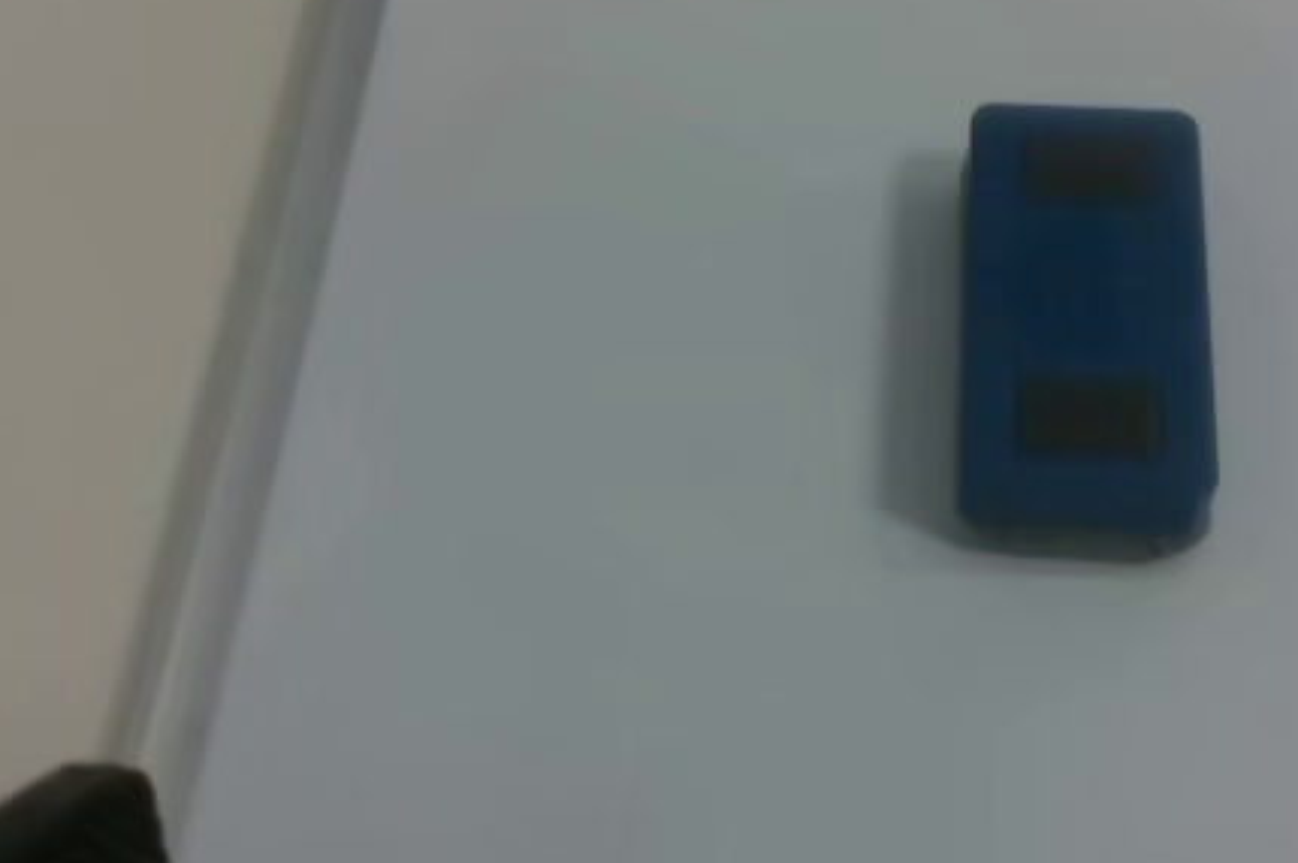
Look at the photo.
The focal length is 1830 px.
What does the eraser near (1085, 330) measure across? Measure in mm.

Best guess: 57 millimetres.

